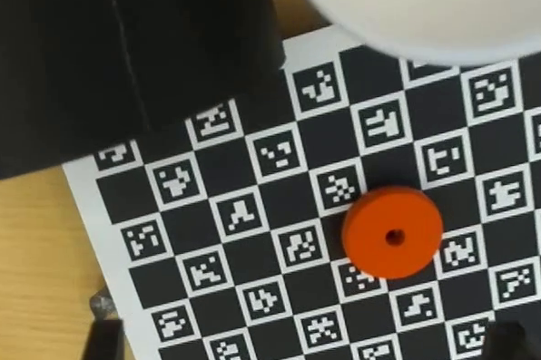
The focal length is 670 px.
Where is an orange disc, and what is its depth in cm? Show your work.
Position in the image: (391, 230)
Edges: (342, 233), (441, 233)
Span in pixels = 441 - 342 = 99 px
Real span ≈ 3.7 cm
Distance from the camera = focal length × real span / span in pixels = 670 × 3.7 / 99 = 25.0 cm
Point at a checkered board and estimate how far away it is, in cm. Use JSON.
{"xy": [307, 359], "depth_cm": 28.9}
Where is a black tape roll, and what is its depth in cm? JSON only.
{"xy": [44, 46], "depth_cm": 14.4}
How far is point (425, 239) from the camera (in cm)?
25.4
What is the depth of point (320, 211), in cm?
26.2
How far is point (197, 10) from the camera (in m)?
0.15
